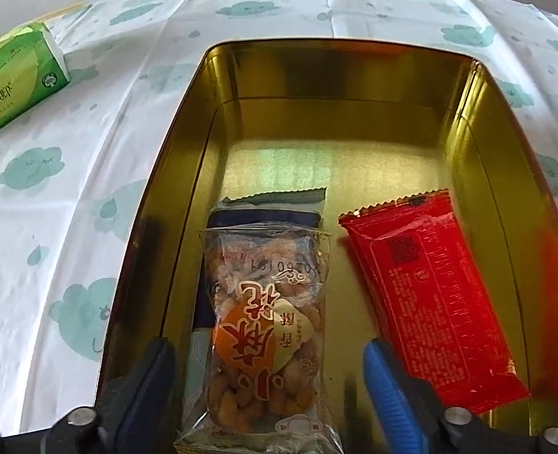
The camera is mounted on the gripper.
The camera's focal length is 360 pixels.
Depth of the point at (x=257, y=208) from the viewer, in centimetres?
The depth is 17.2 centimetres.

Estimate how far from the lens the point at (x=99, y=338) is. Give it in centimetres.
Somewhere near 15.9 centimetres.

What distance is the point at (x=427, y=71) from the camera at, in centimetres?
20.7 centimetres, roughly.

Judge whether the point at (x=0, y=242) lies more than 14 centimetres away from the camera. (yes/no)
Yes.

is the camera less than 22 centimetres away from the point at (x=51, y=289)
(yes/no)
Yes.

